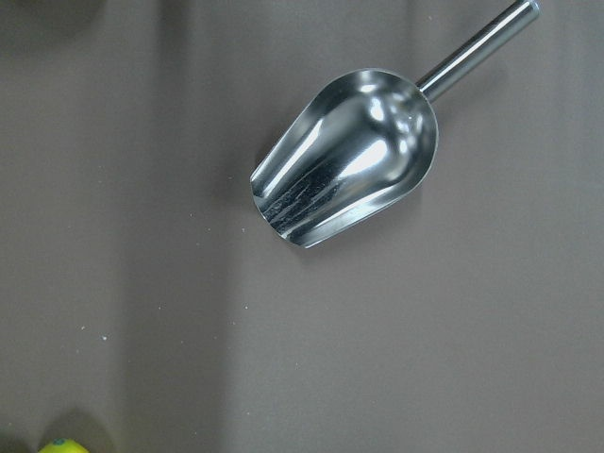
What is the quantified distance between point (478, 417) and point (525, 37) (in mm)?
306

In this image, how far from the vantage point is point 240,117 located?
34.7 cm

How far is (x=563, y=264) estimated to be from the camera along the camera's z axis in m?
0.348

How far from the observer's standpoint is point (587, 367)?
350 mm

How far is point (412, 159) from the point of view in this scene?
320 millimetres

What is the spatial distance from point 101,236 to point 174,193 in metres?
0.068

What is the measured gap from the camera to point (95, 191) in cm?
34.9

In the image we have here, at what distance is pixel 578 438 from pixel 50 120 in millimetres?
497

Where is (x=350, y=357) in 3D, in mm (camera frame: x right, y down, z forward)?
(38, 106, 351)

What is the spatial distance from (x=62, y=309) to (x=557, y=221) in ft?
1.321

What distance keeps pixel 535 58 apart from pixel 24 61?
0.406 metres

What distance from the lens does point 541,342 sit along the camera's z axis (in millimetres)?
350

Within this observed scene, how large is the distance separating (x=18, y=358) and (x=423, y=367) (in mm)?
328

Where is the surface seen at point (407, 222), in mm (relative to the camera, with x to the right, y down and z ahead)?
(83, -2, 348)

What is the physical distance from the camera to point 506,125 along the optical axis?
0.345 metres

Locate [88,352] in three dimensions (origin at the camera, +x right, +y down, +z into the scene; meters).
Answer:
(-0.174, 0.103, 0.353)

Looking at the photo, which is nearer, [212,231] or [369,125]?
[369,125]

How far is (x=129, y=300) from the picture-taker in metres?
0.351

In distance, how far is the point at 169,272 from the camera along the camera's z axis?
1.149 feet

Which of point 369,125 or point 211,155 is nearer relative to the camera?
point 369,125
